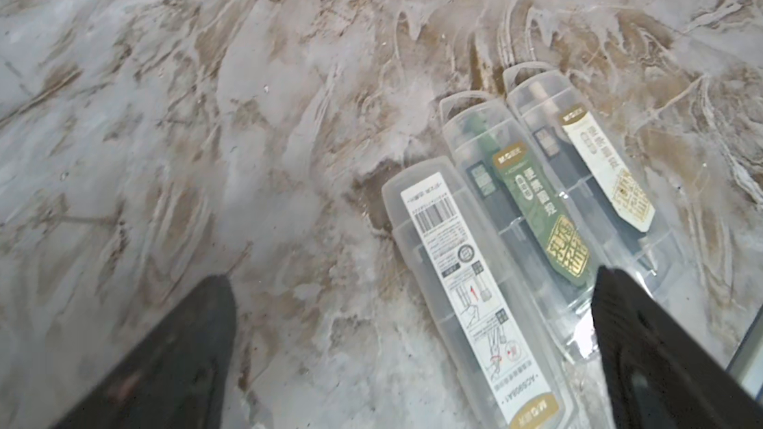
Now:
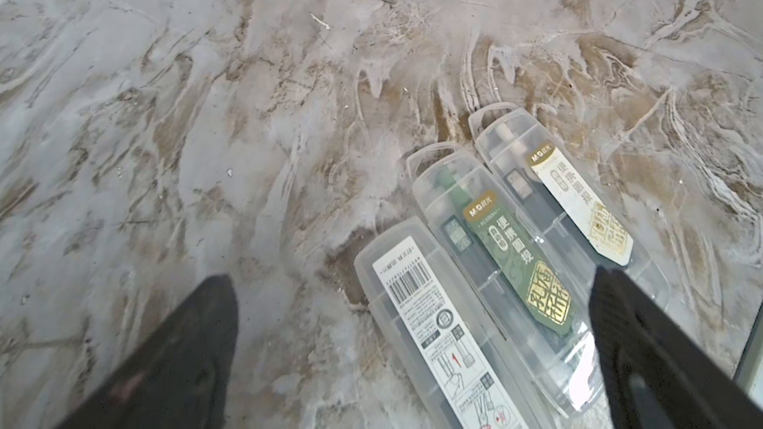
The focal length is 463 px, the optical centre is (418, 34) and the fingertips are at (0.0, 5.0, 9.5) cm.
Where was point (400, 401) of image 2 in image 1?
[413, 324]
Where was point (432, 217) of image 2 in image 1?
[460, 159]
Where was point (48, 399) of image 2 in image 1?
[82, 269]
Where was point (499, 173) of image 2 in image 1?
[529, 128]
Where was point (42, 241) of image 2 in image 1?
[83, 125]
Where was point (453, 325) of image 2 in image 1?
[473, 260]
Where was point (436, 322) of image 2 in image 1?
[457, 255]
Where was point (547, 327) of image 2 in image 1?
[563, 277]
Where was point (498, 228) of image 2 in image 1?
[525, 178]
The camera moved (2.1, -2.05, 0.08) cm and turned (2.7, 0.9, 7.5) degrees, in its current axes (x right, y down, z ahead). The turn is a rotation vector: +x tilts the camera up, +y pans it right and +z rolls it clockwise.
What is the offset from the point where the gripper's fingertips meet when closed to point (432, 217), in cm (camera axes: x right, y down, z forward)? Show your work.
Same point in image 1: (460, 159)
Lens distortion: small, but non-square pixels can throw off triangulation
Estimated depth ≈ 25.8 cm
Right of the camera ≈ 0.8 cm
Down from the camera ≈ 9.5 cm
Offset = (right, down, depth) − fingertips = (0.8, 9.5, 25.8) − (0.0, 5.0, 9.5) = (0.8, 4.5, 16.3) cm
If I closed now, would that point be between the fingertips? no
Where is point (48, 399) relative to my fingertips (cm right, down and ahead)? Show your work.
Same point in image 1: (82, 269)
Lens distortion: small, but non-square pixels can throw off triangulation
Estimated depth ≈ 20.3 cm
Right of the camera ≈ -16.3 cm
Down from the camera ≈ 15.0 cm
Offset = (right, down, depth) − fingertips = (-16.3, 15.0, 20.3) − (0.0, 5.0, 9.5) = (-16.3, 10.0, 10.8) cm
If I closed now, would that point be between the fingertips? no
